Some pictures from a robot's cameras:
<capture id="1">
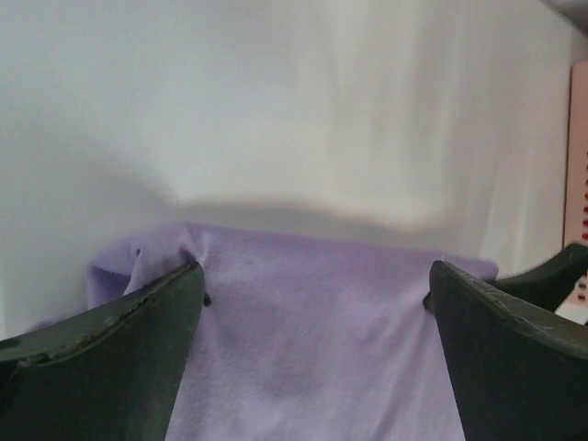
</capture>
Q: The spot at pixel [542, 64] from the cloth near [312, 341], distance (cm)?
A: 31.5 cm
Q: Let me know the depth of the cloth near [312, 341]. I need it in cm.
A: 19.1 cm
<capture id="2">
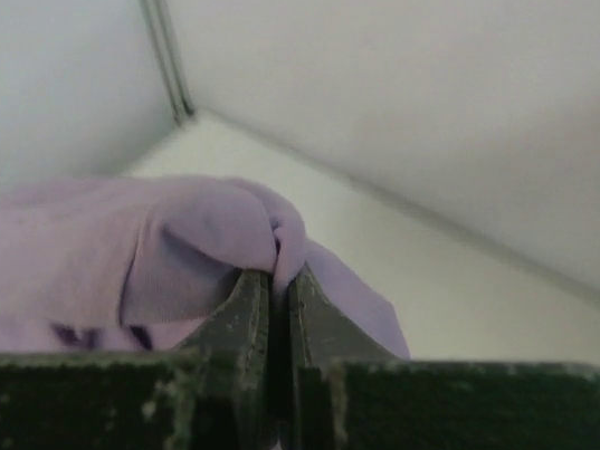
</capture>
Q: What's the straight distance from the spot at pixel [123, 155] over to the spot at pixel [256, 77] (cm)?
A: 30.2 cm
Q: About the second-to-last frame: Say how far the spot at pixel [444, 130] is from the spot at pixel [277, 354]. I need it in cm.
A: 17.3 cm
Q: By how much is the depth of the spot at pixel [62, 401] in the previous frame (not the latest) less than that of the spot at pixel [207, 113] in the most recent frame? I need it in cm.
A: 82.7 cm
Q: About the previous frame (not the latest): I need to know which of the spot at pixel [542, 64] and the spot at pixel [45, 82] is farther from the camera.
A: the spot at pixel [542, 64]
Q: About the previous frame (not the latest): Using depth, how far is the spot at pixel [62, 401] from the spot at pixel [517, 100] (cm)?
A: 34.9 cm
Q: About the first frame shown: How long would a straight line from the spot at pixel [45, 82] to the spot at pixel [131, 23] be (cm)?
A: 3.3 cm
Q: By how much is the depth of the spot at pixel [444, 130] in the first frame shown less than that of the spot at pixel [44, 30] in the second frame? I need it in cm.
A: 39.3 cm
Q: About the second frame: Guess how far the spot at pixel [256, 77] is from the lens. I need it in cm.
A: 74.7 cm
